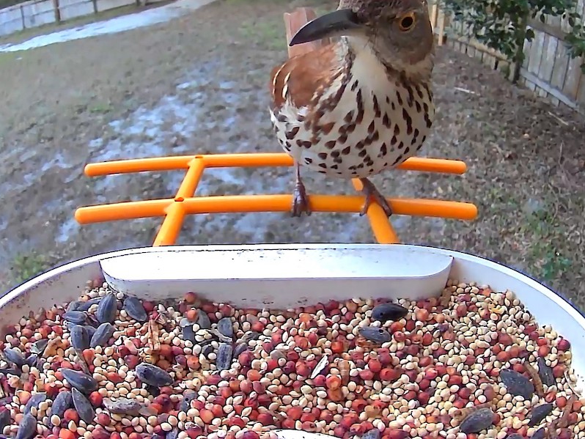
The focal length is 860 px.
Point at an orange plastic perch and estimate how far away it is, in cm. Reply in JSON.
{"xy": [258, 202], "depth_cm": 43.4}
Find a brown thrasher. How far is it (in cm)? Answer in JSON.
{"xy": [358, 86], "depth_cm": 38.1}
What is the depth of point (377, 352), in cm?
36.9
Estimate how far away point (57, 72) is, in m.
0.587
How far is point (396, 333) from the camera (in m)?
0.375
